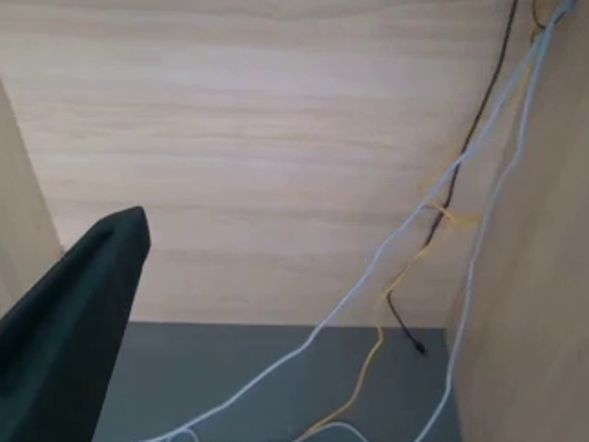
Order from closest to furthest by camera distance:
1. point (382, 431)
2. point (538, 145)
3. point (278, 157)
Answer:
point (538, 145)
point (278, 157)
point (382, 431)

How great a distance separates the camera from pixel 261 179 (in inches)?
38.84

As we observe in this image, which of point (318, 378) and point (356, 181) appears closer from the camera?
point (356, 181)

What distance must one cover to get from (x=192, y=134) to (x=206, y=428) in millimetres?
513

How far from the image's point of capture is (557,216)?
29.54 inches

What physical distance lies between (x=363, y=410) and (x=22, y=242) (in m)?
0.630

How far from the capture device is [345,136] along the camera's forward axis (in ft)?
3.034

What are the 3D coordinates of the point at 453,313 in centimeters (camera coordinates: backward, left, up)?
(-116.6, -30.6, -17.9)

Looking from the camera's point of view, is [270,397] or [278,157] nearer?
[278,157]

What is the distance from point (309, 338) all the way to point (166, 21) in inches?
25.51

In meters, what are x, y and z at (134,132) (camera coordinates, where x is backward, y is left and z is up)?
(-0.938, 0.231, 0.126)

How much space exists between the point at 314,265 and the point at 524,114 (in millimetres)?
447

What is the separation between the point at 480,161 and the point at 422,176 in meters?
0.091

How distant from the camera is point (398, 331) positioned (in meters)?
1.216

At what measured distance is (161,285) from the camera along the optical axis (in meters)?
1.162

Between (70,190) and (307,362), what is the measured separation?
517 mm

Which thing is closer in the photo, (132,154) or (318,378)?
(132,154)

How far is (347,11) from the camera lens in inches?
31.50

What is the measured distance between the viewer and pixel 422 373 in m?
1.154

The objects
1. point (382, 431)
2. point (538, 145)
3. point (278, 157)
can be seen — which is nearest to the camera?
point (538, 145)

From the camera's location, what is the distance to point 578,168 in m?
0.701

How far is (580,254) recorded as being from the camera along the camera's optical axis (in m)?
0.685

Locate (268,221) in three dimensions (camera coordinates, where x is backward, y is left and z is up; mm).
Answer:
(-1046, 40, -5)
